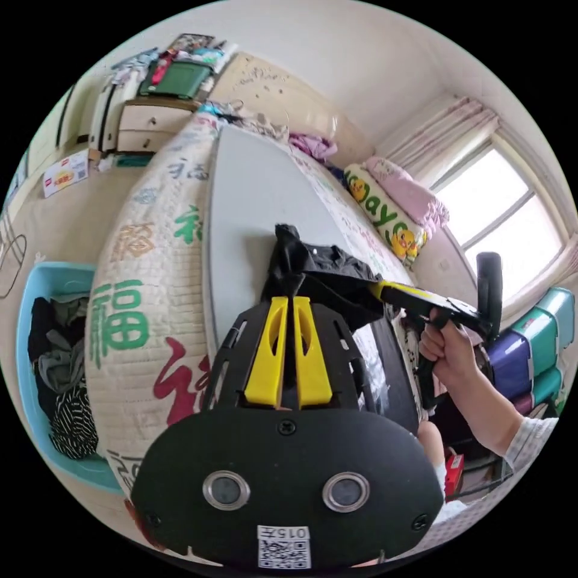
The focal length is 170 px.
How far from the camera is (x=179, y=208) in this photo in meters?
0.24

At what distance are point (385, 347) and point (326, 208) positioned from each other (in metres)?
0.55

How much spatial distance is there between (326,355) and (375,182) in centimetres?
158.4

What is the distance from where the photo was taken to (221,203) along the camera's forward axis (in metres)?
0.28

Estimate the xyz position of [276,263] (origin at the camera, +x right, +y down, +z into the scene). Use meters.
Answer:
(-0.024, -0.051, 0.266)

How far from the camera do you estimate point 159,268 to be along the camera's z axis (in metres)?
0.18

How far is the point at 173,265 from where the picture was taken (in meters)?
0.20

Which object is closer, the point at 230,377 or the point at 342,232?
the point at 230,377

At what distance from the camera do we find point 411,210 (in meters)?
0.94

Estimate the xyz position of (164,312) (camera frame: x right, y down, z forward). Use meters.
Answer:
(-0.151, 0.021, 0.167)

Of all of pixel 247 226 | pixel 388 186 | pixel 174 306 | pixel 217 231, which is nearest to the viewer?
pixel 174 306

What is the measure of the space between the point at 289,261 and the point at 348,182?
5.003ft

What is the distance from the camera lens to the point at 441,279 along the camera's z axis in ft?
4.07

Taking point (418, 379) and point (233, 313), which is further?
point (418, 379)

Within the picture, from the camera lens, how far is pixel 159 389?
12.6 centimetres

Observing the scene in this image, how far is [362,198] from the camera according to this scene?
1204 mm

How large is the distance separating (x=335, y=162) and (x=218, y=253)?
2062mm

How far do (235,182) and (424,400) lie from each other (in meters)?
0.87

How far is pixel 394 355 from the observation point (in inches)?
15.79

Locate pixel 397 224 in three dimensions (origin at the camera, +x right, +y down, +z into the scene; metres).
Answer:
(0.777, -0.515, 1.029)

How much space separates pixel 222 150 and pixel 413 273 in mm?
1824

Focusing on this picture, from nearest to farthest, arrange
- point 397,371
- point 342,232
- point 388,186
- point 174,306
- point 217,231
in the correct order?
point 174,306 < point 217,231 < point 397,371 < point 342,232 < point 388,186

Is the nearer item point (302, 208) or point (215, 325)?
point (215, 325)
